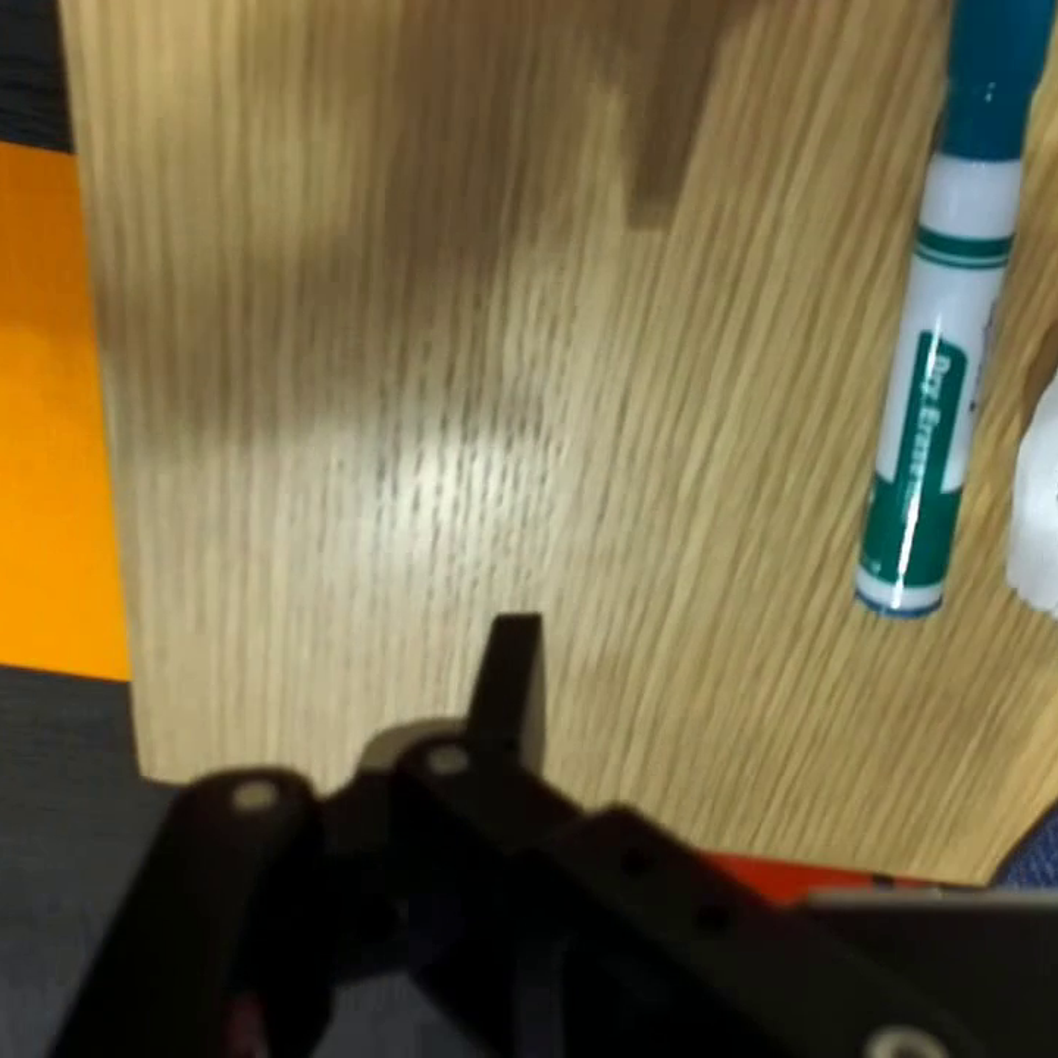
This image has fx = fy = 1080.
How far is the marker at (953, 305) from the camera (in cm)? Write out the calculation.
Real size ≈ 1.7 cm
Opposite edges: (904, 297), (994, 312)
Size in the image = sqrt((994 - 904)^2 + (312 - 297)^2) = 91 px
Distance = focal length * real size / size in the image = 1080 * 1.7 / 91 = 20.2 cm
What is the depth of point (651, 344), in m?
0.212
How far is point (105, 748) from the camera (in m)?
1.202
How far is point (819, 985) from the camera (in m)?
0.075
